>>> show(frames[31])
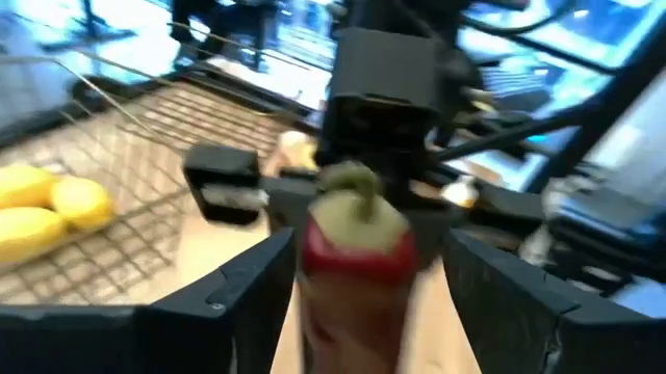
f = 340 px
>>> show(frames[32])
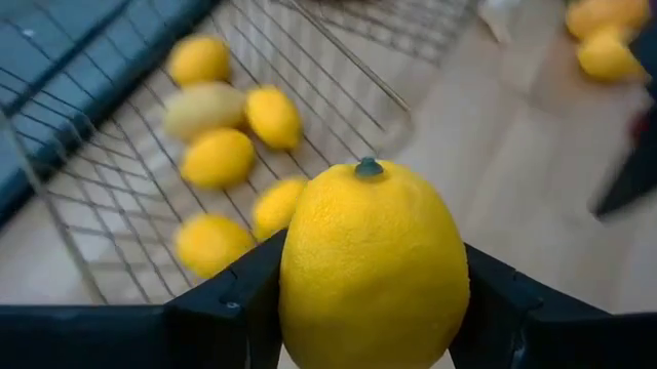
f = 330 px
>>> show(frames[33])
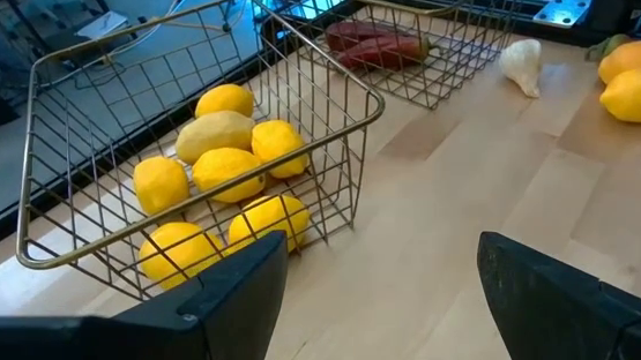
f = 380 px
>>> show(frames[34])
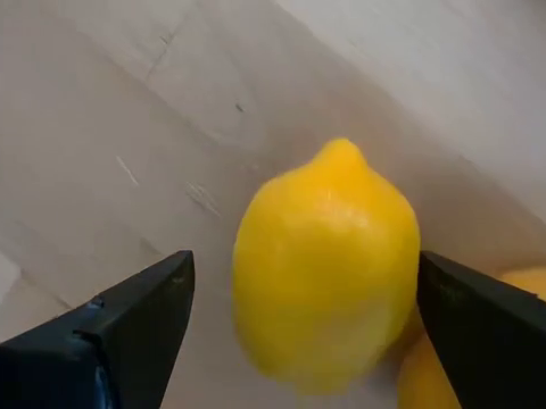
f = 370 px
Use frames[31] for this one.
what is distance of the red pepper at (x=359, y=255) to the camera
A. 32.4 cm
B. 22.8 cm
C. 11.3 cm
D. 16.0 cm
C.
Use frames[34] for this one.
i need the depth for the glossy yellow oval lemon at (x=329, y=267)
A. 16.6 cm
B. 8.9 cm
B.
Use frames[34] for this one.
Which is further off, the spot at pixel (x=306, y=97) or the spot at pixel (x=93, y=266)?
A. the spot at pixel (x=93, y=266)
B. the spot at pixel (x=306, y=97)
A.
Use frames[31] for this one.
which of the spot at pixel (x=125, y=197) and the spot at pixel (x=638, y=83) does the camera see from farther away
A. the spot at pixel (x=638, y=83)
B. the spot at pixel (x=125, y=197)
A.
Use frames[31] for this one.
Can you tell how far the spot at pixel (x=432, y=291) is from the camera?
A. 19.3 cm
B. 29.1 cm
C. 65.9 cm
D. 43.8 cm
D.
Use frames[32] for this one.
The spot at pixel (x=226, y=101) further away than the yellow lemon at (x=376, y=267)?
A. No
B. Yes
B.
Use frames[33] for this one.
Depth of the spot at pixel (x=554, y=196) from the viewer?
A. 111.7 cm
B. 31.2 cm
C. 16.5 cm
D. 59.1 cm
B.
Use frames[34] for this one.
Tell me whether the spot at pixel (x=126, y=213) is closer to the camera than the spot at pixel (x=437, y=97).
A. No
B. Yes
A.
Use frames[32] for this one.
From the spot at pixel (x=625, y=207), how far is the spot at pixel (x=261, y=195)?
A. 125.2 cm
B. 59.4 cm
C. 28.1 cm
C.
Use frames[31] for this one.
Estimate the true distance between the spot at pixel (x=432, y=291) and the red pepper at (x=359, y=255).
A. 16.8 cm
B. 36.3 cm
B.
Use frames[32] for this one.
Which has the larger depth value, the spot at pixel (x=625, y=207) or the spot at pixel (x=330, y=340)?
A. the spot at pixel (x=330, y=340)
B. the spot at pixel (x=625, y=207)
B.
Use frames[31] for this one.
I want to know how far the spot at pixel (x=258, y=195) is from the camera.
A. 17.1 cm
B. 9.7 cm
A.
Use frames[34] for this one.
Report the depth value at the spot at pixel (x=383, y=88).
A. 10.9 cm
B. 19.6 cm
A.
